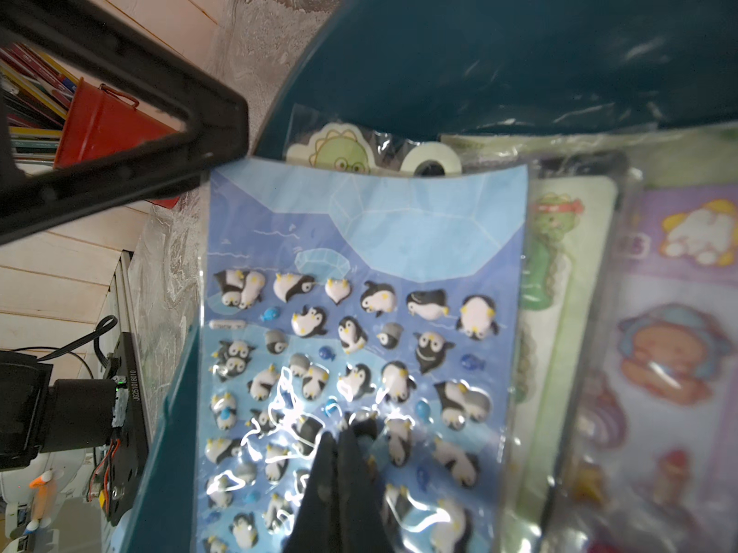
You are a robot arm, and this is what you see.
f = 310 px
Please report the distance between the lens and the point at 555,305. 8.1 cm
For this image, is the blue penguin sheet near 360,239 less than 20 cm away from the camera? yep
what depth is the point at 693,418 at 7.3 cm
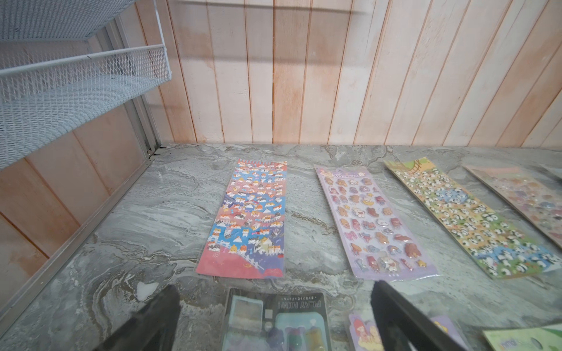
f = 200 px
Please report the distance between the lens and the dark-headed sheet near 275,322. 17.8 cm
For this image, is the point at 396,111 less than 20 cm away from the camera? nope
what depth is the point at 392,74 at 40.1 cm
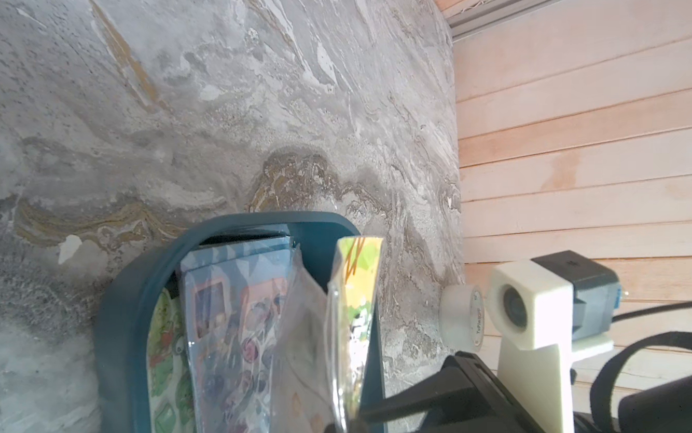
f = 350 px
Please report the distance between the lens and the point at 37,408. 13.9 cm
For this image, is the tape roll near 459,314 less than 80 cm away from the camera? yep
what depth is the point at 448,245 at 57.4 cm
